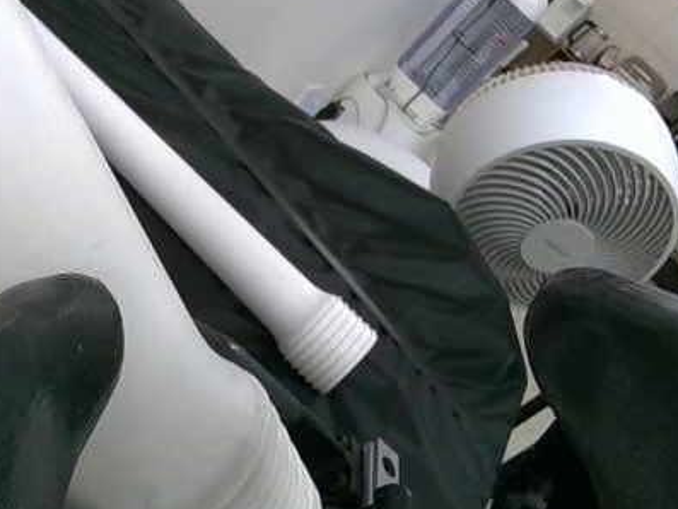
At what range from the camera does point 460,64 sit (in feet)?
3.972

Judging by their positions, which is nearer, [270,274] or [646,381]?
[646,381]

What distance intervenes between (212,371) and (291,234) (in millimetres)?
330

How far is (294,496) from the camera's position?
0.135 m

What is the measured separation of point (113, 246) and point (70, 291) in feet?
0.060

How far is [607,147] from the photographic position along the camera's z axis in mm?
668

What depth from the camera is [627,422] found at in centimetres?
8.3

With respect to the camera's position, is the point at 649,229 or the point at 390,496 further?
the point at 649,229

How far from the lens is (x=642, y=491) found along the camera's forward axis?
0.080 meters

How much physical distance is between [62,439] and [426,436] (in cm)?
35.4

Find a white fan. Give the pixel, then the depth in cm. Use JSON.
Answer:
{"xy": [559, 183], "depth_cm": 71.1}

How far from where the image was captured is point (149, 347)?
0.353ft

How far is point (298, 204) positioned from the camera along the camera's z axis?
485 millimetres

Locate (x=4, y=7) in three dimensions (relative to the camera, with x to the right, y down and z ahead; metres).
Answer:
(-0.048, -0.036, 0.095)

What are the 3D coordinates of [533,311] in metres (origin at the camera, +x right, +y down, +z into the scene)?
(0.028, 0.008, 0.106)

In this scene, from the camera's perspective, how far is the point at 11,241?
0.093 metres

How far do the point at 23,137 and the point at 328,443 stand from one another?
0.369ft

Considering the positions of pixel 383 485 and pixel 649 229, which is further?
pixel 649 229
